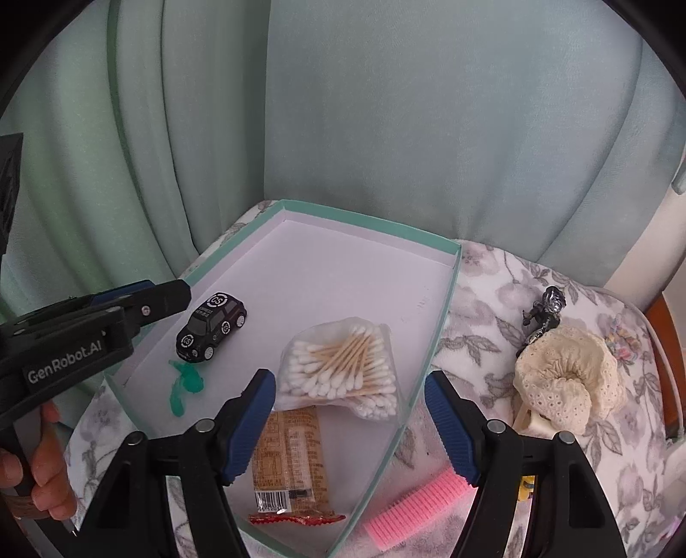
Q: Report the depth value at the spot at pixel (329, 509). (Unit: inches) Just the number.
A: 4.6
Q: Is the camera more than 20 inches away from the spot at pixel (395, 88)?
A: no
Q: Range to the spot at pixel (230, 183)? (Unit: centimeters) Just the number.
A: 30.0
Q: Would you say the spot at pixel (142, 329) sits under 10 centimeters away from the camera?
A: no
